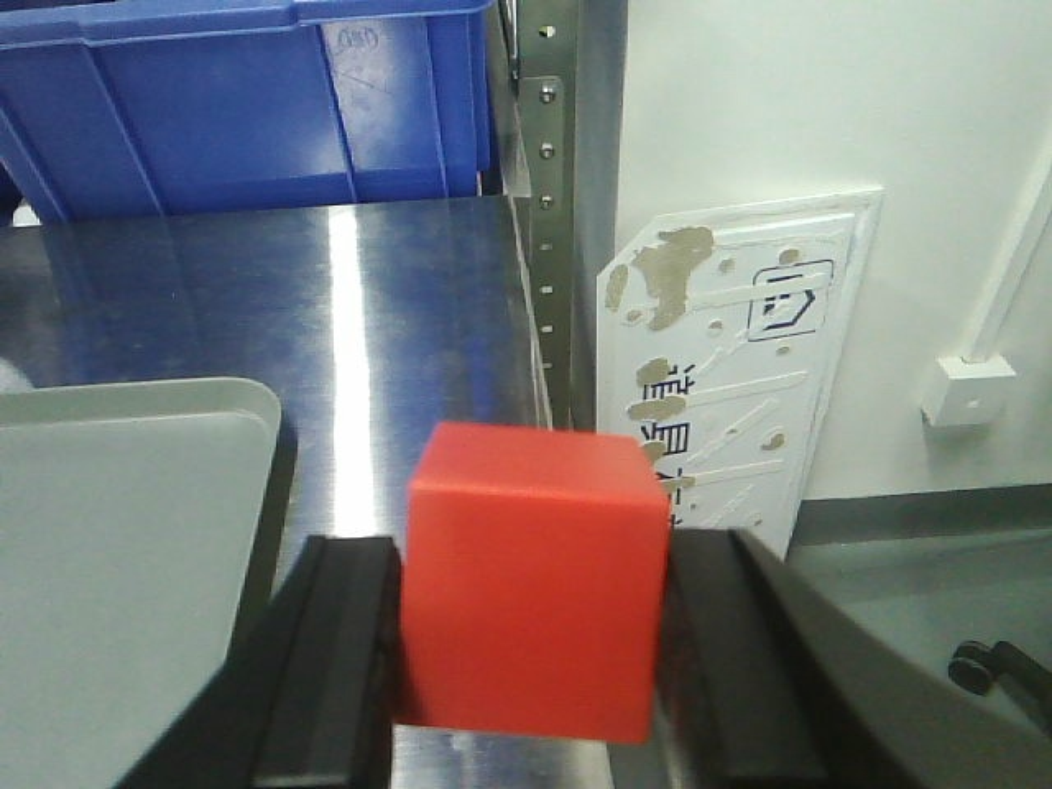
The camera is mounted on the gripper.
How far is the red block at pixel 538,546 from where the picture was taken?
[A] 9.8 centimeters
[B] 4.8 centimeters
[A] 9.8 centimeters
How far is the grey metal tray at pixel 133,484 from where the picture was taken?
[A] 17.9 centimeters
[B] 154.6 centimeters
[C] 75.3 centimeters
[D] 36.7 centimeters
[D] 36.7 centimeters
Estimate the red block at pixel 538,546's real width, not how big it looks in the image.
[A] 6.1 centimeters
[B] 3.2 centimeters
[B] 3.2 centimeters
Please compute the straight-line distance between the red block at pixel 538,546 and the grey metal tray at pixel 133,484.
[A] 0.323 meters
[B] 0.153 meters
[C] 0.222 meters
[A] 0.323 meters
